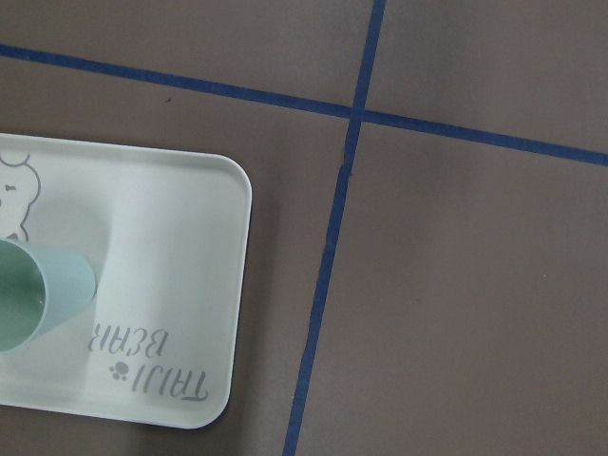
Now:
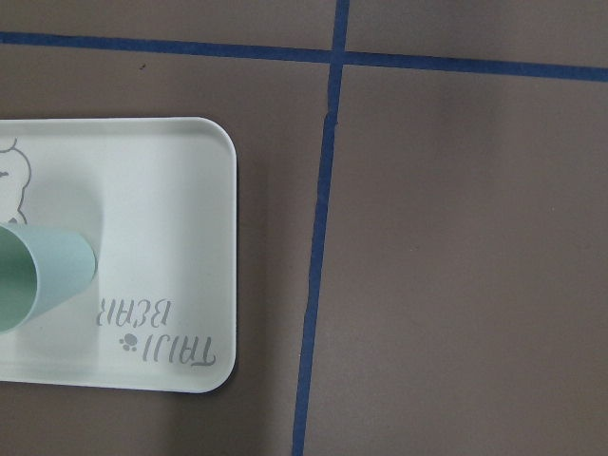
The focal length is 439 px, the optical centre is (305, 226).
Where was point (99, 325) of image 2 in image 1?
[90, 350]
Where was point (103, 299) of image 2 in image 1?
[98, 324]
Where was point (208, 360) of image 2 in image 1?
[200, 395]
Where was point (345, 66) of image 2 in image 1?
[363, 124]
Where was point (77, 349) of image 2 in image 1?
[64, 373]
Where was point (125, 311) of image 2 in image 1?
[120, 338]
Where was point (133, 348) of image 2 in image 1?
[123, 377]
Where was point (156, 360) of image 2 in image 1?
[145, 391]
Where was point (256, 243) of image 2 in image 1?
[261, 282]
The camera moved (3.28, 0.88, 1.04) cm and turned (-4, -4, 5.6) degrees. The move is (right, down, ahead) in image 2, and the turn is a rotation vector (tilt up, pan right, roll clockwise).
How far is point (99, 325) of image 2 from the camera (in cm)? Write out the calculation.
In image 1: (90, 350)
Lens distortion: small
Without the rotation = (90, 350) rotated by (4, 4, -5.6) degrees = (141, 332)
Shift in x = 141 − 99 = 42 px
Pixels from centre = 141 − 305 = -164 px
Depth = (focal length × move right − pixels from centre × move ahead) / shift = (439 × 3.28 − (-164) × 1.04) / 42 = (1439.92 − (-170.56)) / 42 = 1610.48 / 42 = 38.3 cm
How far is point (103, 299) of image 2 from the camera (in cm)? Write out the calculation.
In image 1: (98, 324)
Lens distortion: small
Without the rotation = (98, 324) rotated by (4, 4, -5.6) degrees = (145, 307)
Shift in x = 145 − 103 = 42 px
Pixels from centre = 145 − 305 = -160 px
Depth = (focal length × move right − pixels from centre × move ahead) / shift = (439 × 3.28 − (-160) × 1.04) / 42 = (1439.92 − (-166.4)) / 42 = 1606.32 / 42 = 38.2 cm
